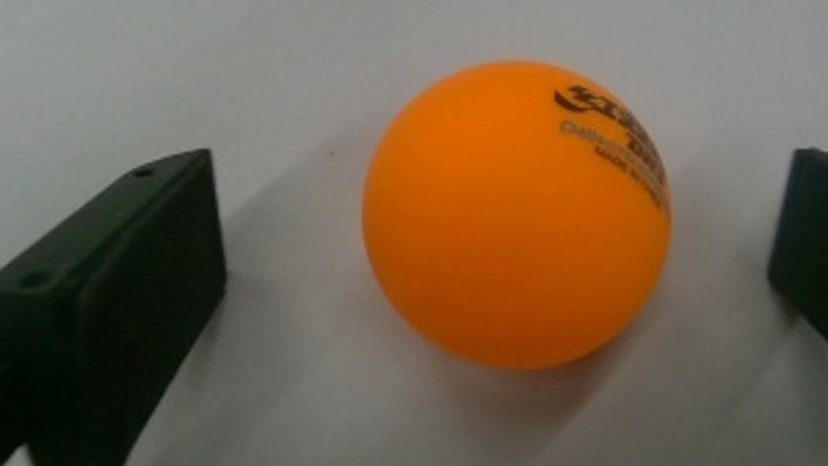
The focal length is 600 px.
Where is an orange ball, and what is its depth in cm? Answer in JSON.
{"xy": [517, 188], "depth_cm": 6.6}
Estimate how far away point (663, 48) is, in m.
0.117
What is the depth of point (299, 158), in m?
0.109
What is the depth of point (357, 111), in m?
0.113
